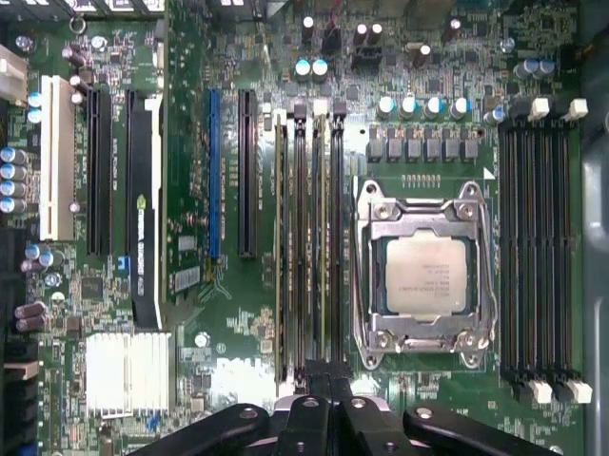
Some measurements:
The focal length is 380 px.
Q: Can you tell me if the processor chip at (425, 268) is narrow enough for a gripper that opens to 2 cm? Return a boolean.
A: false
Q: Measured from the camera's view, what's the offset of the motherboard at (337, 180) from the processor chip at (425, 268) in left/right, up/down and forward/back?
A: 4.7 cm to the left, 4.8 cm up and 0.6 cm forward
